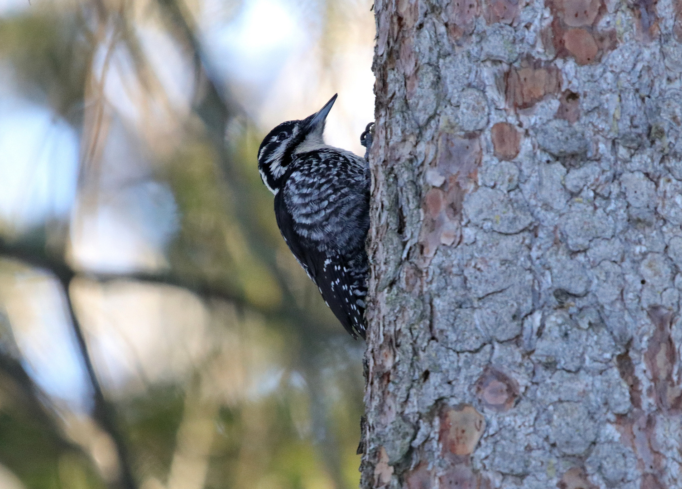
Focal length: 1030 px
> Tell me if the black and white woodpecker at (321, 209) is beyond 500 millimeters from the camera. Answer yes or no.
Yes.
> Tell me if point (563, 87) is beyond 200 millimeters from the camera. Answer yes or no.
Yes.
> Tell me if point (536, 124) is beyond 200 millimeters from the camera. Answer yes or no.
Yes.
